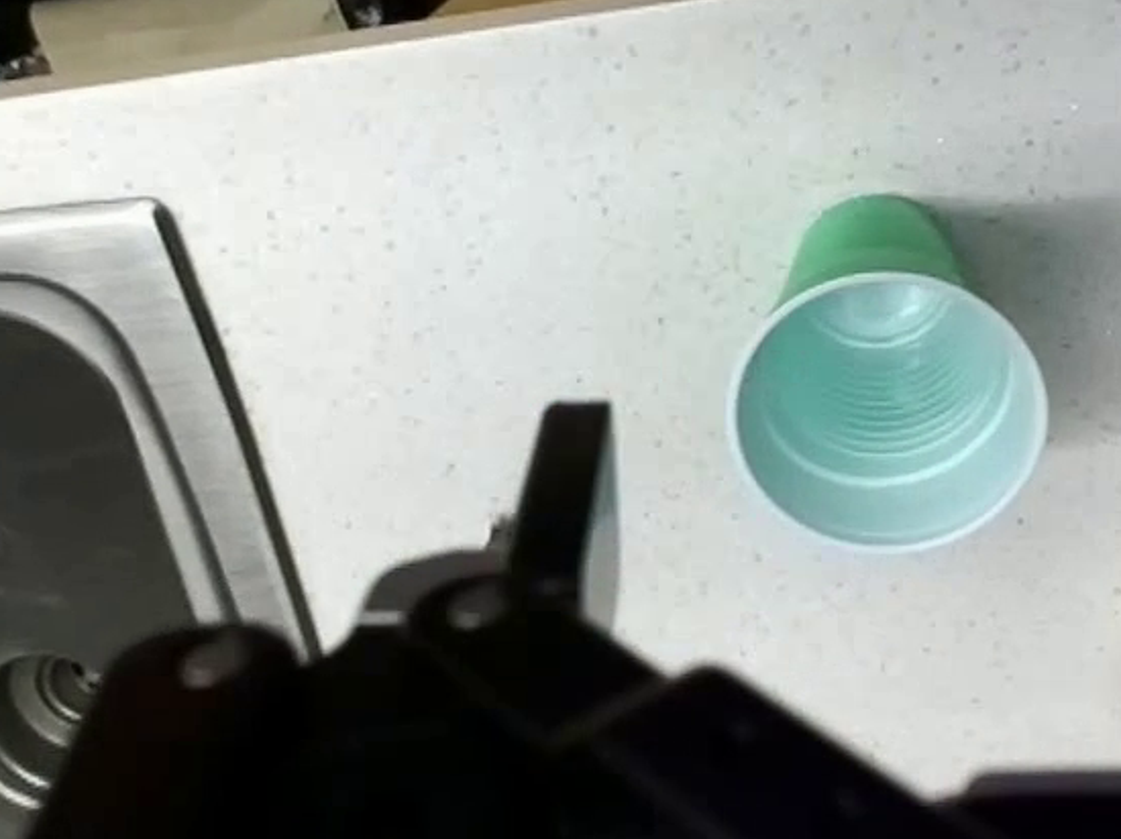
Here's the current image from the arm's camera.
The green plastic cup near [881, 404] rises 12 cm from the counter.
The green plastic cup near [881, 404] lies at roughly 50 cm from the camera.
